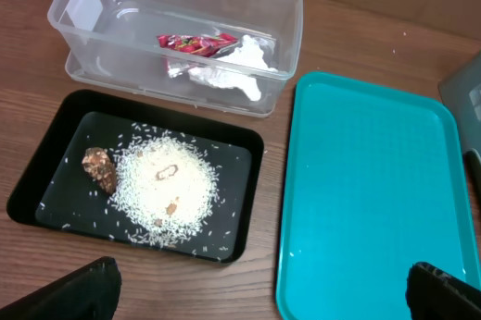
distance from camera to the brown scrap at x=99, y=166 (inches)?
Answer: 14.8
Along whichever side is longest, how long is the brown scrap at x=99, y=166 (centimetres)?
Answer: 6.0
